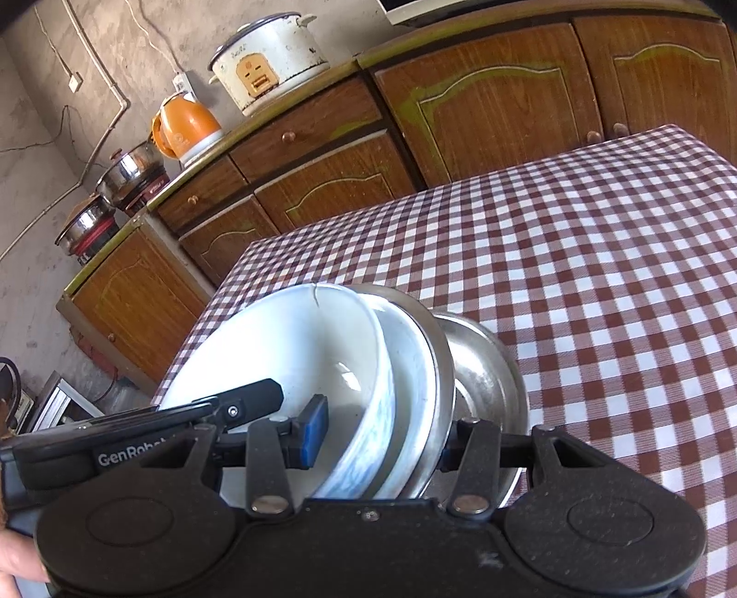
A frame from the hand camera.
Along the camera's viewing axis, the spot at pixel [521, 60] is 39.3 cm out.
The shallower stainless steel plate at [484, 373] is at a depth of 21.2 cm.
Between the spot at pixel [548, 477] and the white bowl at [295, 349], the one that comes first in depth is the spot at pixel [548, 477].
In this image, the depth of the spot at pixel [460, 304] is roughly 30.9 cm.
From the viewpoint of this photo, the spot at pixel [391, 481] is 9.1 cm away.
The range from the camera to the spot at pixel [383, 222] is 49.0 cm.
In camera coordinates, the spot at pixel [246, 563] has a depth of 4.1 cm.
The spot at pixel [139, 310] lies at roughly 96.3 cm from the camera.
